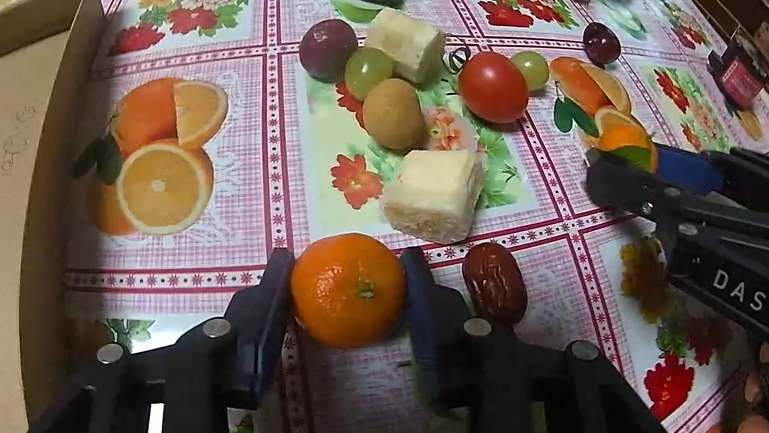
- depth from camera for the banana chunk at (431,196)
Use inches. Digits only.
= 4.6
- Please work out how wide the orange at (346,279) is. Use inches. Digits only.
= 1.3
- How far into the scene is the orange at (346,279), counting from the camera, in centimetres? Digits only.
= 9.8
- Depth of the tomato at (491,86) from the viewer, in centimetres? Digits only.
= 14.9
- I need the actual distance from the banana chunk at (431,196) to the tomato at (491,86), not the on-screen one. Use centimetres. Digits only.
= 6.5
